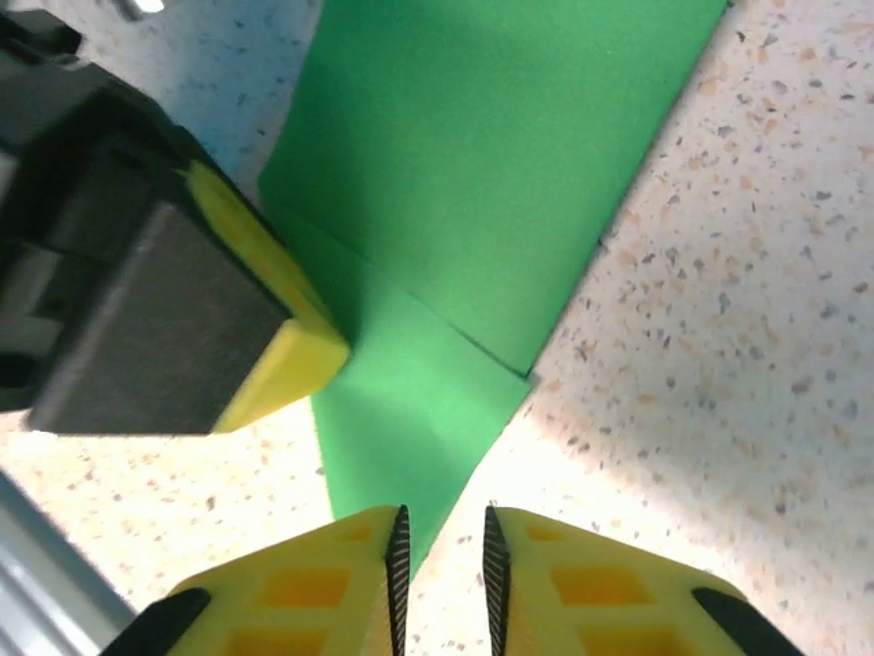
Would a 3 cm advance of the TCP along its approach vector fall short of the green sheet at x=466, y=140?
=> yes
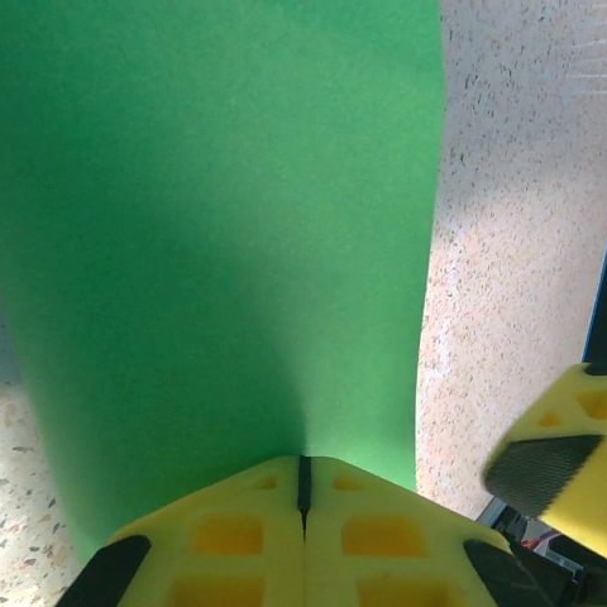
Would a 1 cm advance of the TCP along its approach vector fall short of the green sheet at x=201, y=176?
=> yes
